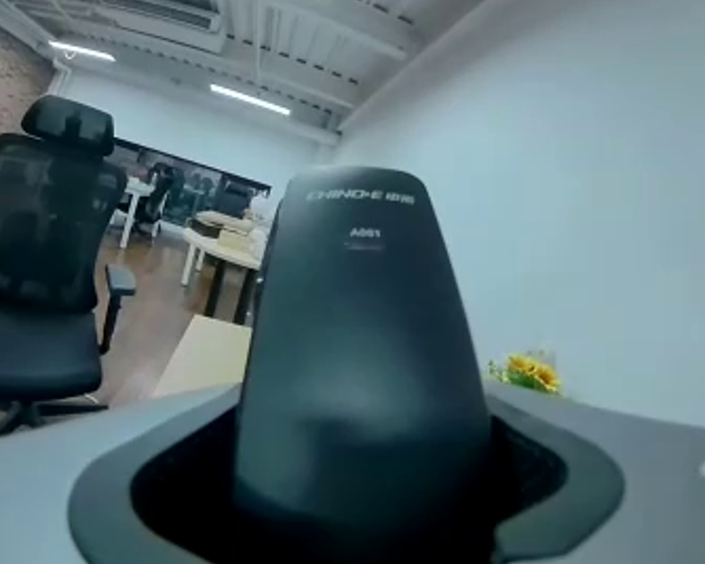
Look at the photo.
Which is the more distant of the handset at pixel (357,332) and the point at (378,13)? point at (378,13)
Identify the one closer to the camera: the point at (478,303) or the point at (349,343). point at (349,343)
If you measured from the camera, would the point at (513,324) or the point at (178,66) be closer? point at (513,324)
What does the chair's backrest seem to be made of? It seems to be made of mesh fabric.
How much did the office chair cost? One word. Unknown
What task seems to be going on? A dark, branded device seems to be being held or handled at the gripper.
